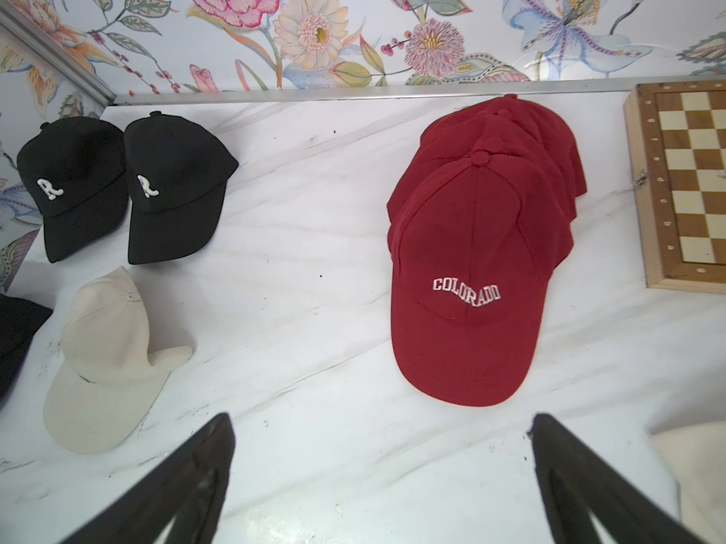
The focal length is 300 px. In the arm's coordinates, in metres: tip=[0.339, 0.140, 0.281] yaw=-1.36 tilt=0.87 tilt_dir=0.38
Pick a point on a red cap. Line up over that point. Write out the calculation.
Red cap: at (480, 236)
Spot straight below the gripper: (429, 407)
Error right in the image ~ 0.056 m
Error up in the image ~ 0.128 m
Image right, in the arm's axes = (cos(yaw), sin(yaw)) = (cos(-1.36), sin(-1.36)) = (0.209, -0.978)
Image up, in the arm's axes = (-sin(yaw), cos(yaw)) = (0.978, 0.209)
Move = error right * image right + error up * image up = 0.056 * (0.209, -0.978) + 0.128 * (0.978, 0.209) = (0.137, -0.028) m
Target = tip + move = (0.339, 0.140) + (0.137, -0.028) = (0.476, 0.112) m
Length of the move = sqrt(0.137**2 + (-0.028)**2) = 0.140 m
Lined up to begin with (within 0.02 m)? 0.140 >= 0.02, so no
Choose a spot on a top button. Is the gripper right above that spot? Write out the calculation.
Top button: at (480, 157)
Spot straight below the gripper: (429, 407)
Error right in the image ~ 0.062 m
Error up in the image ~ 0.189 m
Image right, in the arm's axes = (cos(yaw), sin(yaw)) = (cos(-1.36), sin(-1.36)) = (0.209, -0.978)
Image up, in the arm's axes = (-sin(yaw), cos(yaw)) = (0.978, 0.209)
Move = error right * image right + error up * image up = 0.062 * (0.209, -0.978) + 0.189 * (0.978, 0.209) = (0.198, -0.021) m
Target = tip + move = (0.339, 0.140) + (0.198, -0.021) = (0.537, 0.119) m
Length of the move = sqrt(0.198**2 + (-0.021)**2) = 0.199 m
Lined up (within 0.02 m)? 0.199 >= 0.02, so no
